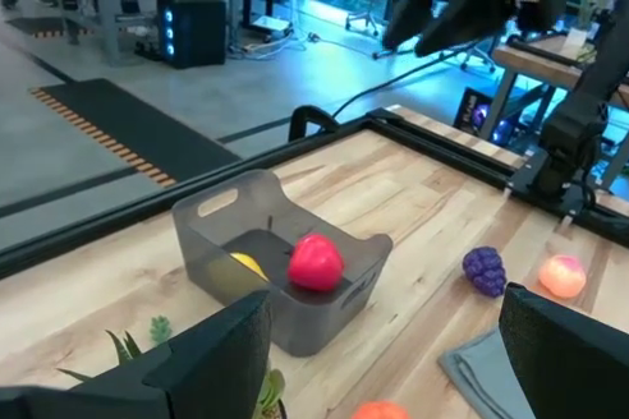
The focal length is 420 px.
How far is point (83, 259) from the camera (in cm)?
44.0
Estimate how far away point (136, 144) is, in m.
2.455
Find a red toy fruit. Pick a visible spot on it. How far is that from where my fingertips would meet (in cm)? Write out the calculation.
Where the fingertips would meet: at (383, 306), depth ≈ 11.0 cm
Red toy fruit: at (317, 262), depth ≈ 42.9 cm
Ahead = object depth − fingertip depth = 42.9 − 11.0 = 31.9 cm
Right of the fingertips ≈ -3.9 cm
Down from the fingertips ≈ 1.0 cm
Distance = √(ahead² + right² + down²) = √(31.9² + (-3.9)² + 1.0²) = 32.2 cm
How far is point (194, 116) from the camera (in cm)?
289.2
